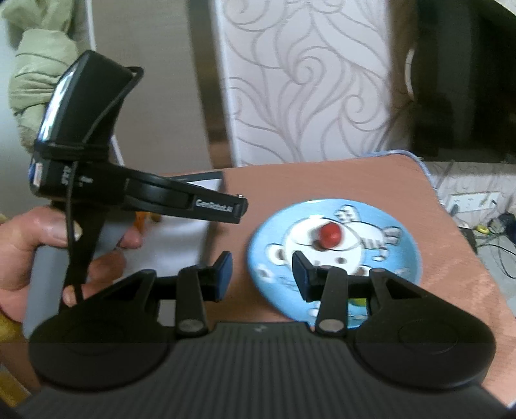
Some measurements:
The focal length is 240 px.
Q1. To be centred horizontally in the shot, must the blue cartoon plate near x=371, y=239 move to the right or to the left?
A1. left

Q2. Looking through the camera, how would the blue cartoon plate near x=371, y=239 have to move, left/right, up/down and forward/back, to end up at the red fruit near x=330, y=234?
A2. left by 0.064 m, up by 0.011 m and back by 0.012 m

Q3. In this gripper camera view, is the red fruit near x=330, y=234 too wide to fit between fingers that open to 0.05 m? Write 1 for yes and 0 for no.
A3. 0

